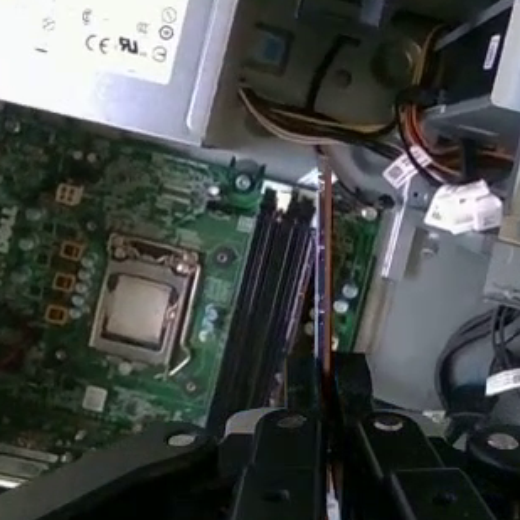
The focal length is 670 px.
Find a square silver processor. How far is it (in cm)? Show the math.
Location: (148, 283)
Edges: (135, 361), (157, 242)
Apparent size = √((157 - 135)² + (361 - 242)²) = 121 px
True size ≈ 6.7 cm
Distance = focal length · true size / apparent size = 670 · 6.7 / 121 = 37.1 cm
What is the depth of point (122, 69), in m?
0.226
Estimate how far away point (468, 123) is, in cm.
29.8
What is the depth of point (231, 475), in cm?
10.7
